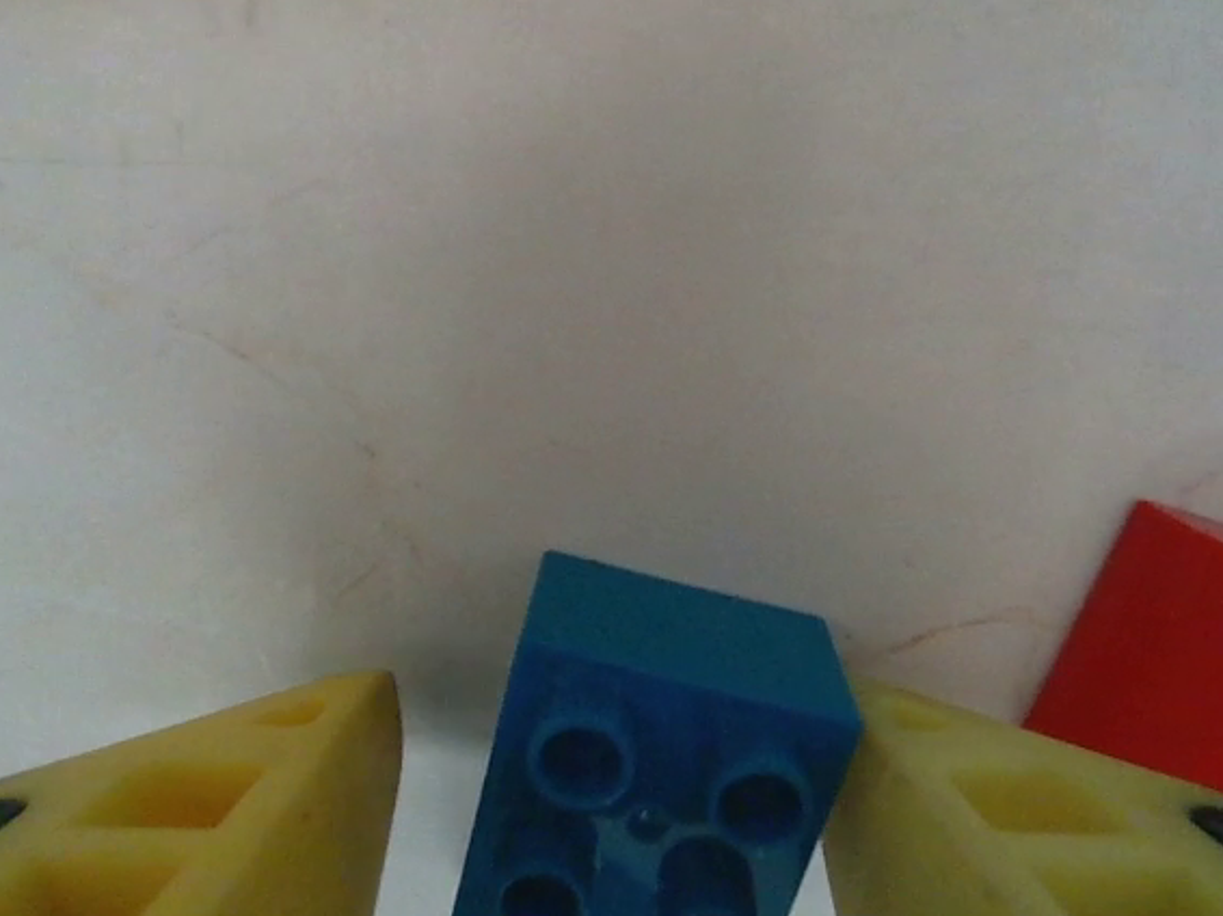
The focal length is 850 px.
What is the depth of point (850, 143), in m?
0.079
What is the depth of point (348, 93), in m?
0.081
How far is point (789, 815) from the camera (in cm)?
7.4
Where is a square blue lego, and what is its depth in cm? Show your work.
Location: (679, 726)
Endpoints: (496, 739), (823, 820)
Size in pixels = √((823 - 496)² + (820 - 739)²) = 337 px
Actual size ≈ 3.1 cm
Distance = focal length × actual size / size in pixels = 850 × 3.1 / 337 = 7.8 cm
